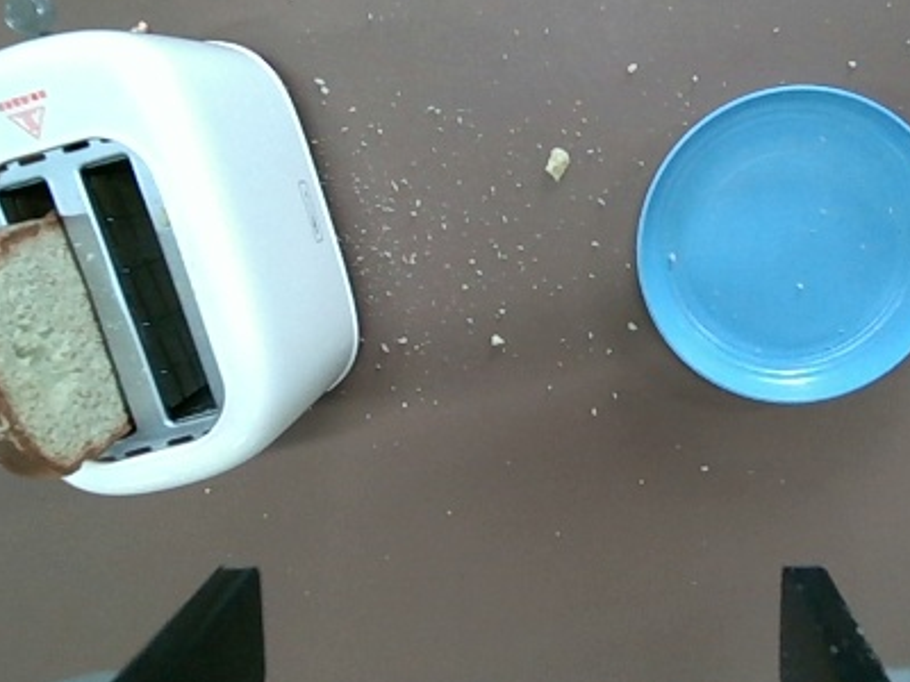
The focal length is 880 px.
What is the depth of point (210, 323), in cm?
41.1
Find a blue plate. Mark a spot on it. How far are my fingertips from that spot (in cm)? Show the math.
Where the fingertips would meet: pixel (525, 586), depth ≈ 16.4 cm
Blue plate: pixel (797, 221), depth ≈ 55.6 cm
Ahead = object depth - fingertip depth = 55.6 - 16.4 = 39.2 cm
Right of the fingertips ≈ 14.7 cm
Down from the fingertips ≈ -8.2 cm
Distance = √(ahead² + right² + down²) = √(39.2² + 14.7² + (-8.2)²) = 42.7 cm
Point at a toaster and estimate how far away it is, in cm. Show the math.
Pixel: (167, 151)
Edges: (75, 32), (221, 472)
Size in pixels = √((221 - 75)² + (472 - 32)²) = 464 px
Actual size ≈ 21.5 cm
Depth = focal length × actual size / size in pixels = 880 × 21.5 / 464 = 40.8 cm
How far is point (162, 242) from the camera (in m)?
0.41
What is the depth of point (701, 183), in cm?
54.9
